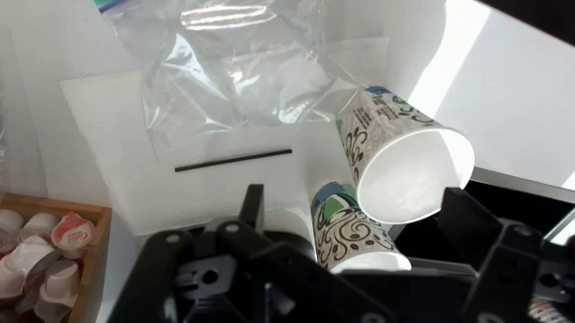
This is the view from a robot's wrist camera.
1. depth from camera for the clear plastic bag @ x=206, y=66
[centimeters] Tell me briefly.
In this image, the depth of the clear plastic bag @ x=206, y=66 is roughly 20.1 centimetres.
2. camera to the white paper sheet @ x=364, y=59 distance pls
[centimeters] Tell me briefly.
Relative to the camera, the white paper sheet @ x=364, y=59 sits at a depth of 30.0 centimetres.
